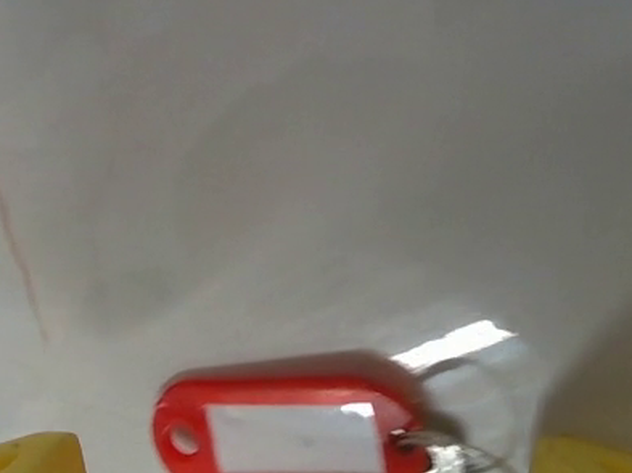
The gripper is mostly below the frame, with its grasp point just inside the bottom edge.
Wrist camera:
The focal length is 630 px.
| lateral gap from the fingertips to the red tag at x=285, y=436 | Left by 4 mm |
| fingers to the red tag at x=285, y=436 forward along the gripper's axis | 11 mm |
